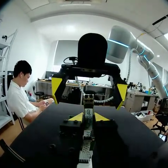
Query: Guess how far the optical module at pixel [88, 105] is from the lens. [cm] Return JSON.
Result: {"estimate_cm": 10}
Query: Guess how far the spot at [47, 86] is from the lens. [cm] Return JSON.
Result: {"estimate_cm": 285}
Query: Guess how far the spot at [119, 105] is from the lens. [cm] Return JSON.
Result: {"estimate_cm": 9}
Query: Guess how far the spot at [36, 111] is from the lens. [cm] Return JSON.
Result: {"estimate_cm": 74}
Query: Guess how far the spot at [109, 93] is from the lens. [cm] Return JSON.
Result: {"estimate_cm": 281}
Query: Guess how far the spot at [106, 115] is from the lens. [cm] Return JSON.
Result: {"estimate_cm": 48}
Query: Figure out whether the spot at [130, 84] or the spot at [91, 89] is nearer the camera. Return JSON.
Result: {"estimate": "spot at [130, 84]"}
Query: So how far is the spot at [47, 86] from the spot at [130, 84]? [cm] Return JSON.
Result: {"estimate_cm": 311}
